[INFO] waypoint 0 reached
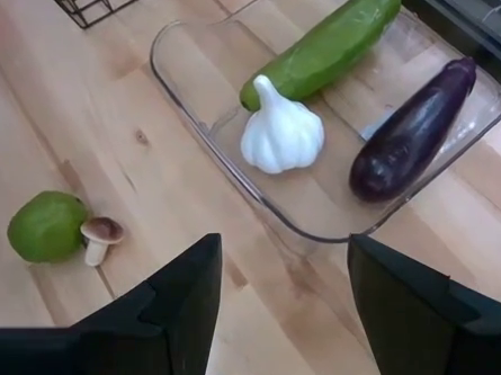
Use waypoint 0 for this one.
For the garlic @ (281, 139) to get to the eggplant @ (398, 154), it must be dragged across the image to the right.
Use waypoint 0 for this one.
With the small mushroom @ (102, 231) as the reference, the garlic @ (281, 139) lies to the right in the picture.
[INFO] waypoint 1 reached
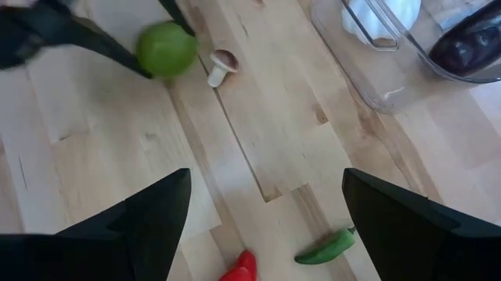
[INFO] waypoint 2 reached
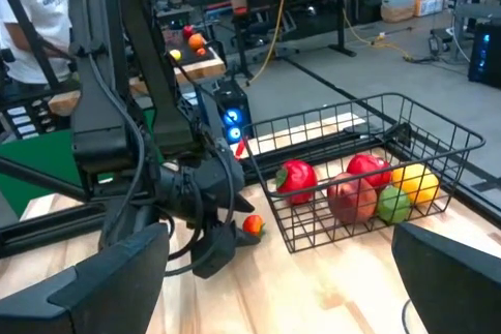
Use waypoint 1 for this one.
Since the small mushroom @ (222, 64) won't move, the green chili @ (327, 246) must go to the left in the image to meet it.
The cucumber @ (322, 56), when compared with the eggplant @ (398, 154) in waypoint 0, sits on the left.
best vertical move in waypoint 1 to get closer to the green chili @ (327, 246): down
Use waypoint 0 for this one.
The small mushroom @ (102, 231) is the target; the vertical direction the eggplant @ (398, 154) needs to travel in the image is down.
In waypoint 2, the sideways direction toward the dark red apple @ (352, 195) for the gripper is right.
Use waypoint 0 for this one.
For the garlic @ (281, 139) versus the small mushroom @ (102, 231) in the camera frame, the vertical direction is up.
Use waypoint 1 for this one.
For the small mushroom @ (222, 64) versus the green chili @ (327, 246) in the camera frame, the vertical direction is up.
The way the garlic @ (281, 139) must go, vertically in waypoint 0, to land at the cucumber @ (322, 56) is up.
